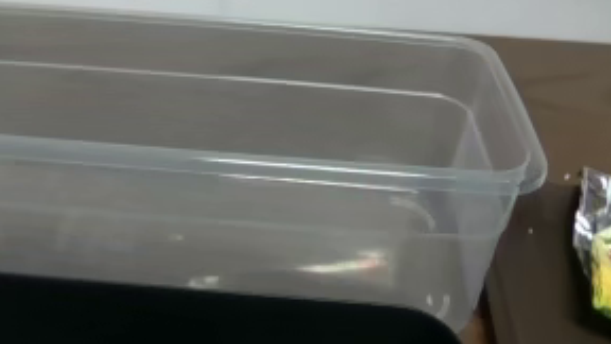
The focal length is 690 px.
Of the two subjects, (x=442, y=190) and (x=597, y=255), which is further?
(x=597, y=255)

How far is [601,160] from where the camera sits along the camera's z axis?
462 millimetres

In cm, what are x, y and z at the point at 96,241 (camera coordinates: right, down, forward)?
(-8.7, 2.9, 28.6)

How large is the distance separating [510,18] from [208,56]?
1.119 feet

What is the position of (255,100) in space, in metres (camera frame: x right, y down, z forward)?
(-0.028, -0.040, 0.383)

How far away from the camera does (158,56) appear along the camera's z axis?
14.76 inches

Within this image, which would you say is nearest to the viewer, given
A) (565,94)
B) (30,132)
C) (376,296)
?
(376,296)

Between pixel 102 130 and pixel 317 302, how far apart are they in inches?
7.40

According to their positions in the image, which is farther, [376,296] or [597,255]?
[597,255]

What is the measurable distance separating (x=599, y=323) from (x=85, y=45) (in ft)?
0.98

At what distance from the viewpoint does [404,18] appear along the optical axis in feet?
2.01

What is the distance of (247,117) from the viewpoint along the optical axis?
38.8cm

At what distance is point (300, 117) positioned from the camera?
1.269 ft

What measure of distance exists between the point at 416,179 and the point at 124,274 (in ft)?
0.44

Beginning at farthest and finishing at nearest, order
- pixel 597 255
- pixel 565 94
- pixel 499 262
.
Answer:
pixel 565 94
pixel 499 262
pixel 597 255

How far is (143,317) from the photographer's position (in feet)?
0.93

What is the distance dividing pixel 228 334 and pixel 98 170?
0.09 meters

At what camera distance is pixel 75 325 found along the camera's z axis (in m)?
0.29

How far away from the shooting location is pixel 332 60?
370 mm

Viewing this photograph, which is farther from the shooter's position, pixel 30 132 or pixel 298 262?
pixel 30 132

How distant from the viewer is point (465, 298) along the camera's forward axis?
0.31 metres

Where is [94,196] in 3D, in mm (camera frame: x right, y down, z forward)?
(-83, 9, 270)

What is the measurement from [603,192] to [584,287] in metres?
0.06
